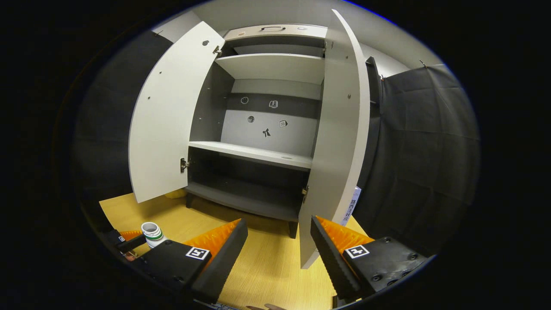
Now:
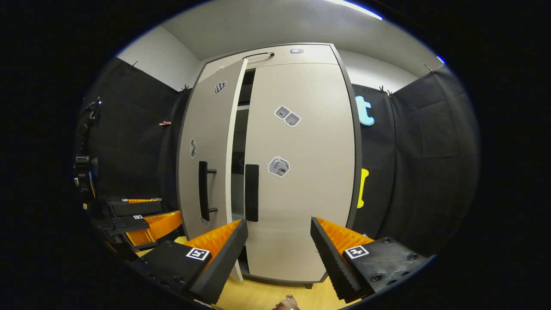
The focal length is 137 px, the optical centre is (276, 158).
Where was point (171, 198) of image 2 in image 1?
hidden
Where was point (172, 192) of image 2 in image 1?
hidden
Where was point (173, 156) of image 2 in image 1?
hidden
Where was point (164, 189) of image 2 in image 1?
hidden
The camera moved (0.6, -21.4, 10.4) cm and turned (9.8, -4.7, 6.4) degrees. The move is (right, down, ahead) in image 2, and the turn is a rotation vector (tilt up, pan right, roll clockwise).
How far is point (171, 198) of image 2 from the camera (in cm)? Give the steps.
In image 1: hidden, so can't triangulate
Estimated depth ~ 85.0 cm
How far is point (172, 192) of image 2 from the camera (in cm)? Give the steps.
In image 1: hidden, so can't triangulate
Estimated depth ~ 85.5 cm
